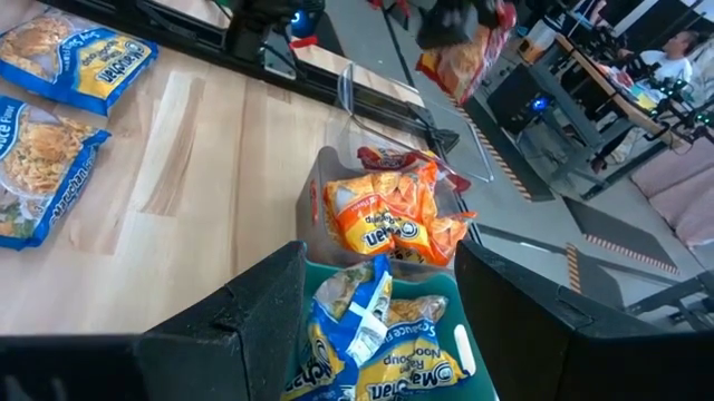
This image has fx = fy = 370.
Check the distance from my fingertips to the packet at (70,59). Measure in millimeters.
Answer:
I'd put it at 421 millimeters.
